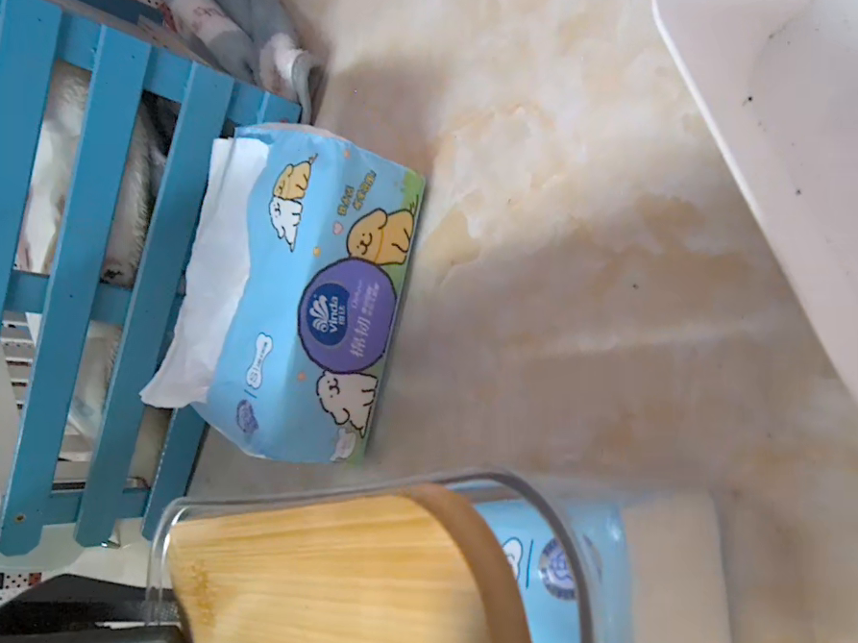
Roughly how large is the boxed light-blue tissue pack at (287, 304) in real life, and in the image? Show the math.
Actual size ≈ 13.5 cm
Edges: (245, 450), (337, 137)
Size in the image = sqrt((337 - 245)^2 + (450 - 137)^2) = 326 px
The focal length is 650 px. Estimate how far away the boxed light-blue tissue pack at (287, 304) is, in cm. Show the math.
Distance from the camera = focal length * actual size / size in the image = 650 * 13.5 / 326 = 26.9 cm
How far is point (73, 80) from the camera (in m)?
0.311
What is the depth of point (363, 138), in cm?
35.3
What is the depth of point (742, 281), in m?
0.206
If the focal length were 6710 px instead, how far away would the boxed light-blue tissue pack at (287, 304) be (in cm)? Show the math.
Distance from the camera = focal length * actual size / size in the image = 6710 * 13.5 / 326 = 277.9 cm
